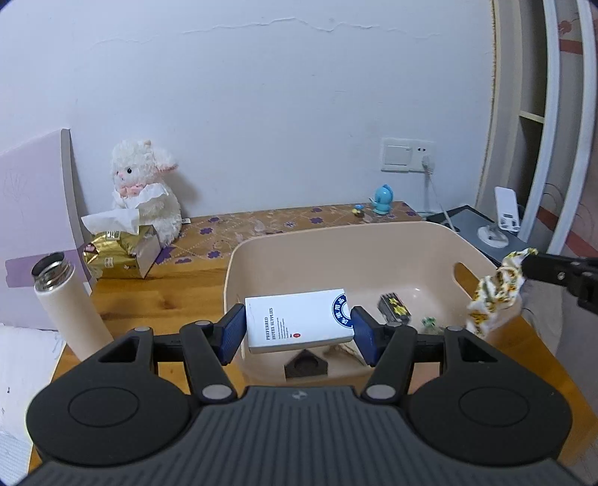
### Tell me how far into the scene the gold tissue pack at 120,252 sits, measured from the camera.
[1] 1.778m
[2] 0.873m
[3] 0.211m
[4] 0.429m
[4]

### From the camera, how far is the small dark packet at 394,312?
[1] 0.345m
[2] 0.200m
[1]

### Give me the range from the camera to the blue figurine at 383,200.
[1] 0.638m
[2] 1.263m
[3] 2.502m
[1]

### How much further from the lens than the spot at 230,271 is the white plush lamb at 144,187?
[1] 0.100m
[2] 0.209m
[2]

### Hey, which is nearer the camera, the bench at 179,295 or the spot at 446,48?
[1] the bench at 179,295
[2] the spot at 446,48
[1]

### The beige plastic basket at 336,258 closer than the uncapped white flask at 65,299?
[1] No
[2] Yes
[1]

